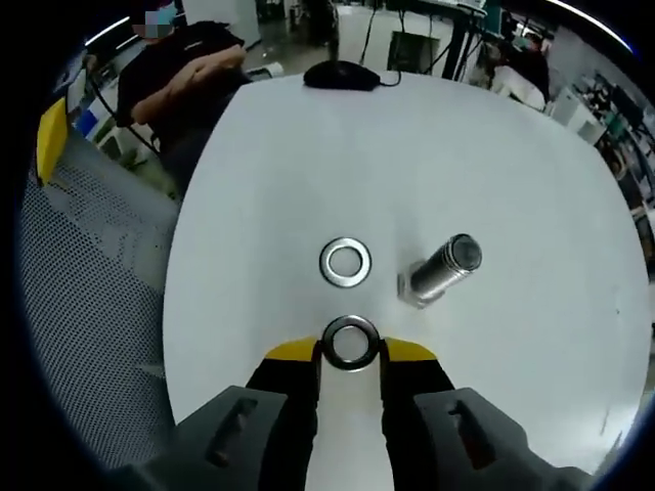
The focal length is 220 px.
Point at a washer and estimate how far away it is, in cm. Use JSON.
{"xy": [344, 242], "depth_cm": 15.9}
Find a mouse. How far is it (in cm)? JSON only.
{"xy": [342, 76], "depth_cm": 23.9}
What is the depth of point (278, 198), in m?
0.177
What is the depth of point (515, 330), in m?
0.127
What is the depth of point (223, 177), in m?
0.191
